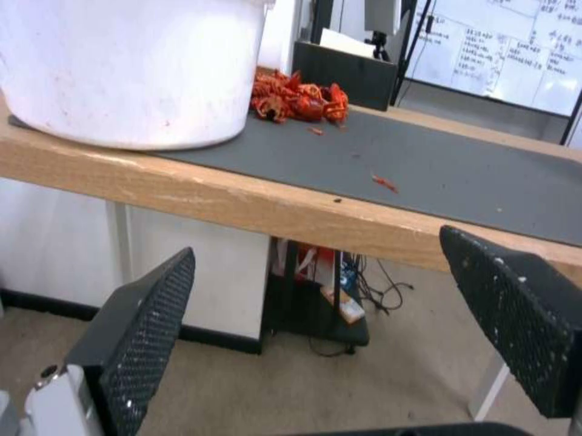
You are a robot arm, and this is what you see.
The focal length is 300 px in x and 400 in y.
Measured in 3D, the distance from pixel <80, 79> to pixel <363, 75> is 0.573 m.
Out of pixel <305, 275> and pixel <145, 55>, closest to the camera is pixel <145, 55>.
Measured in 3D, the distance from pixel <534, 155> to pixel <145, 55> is 0.641 m.
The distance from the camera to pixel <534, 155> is 0.524 m.
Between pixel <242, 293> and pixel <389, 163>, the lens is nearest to pixel <389, 163>.
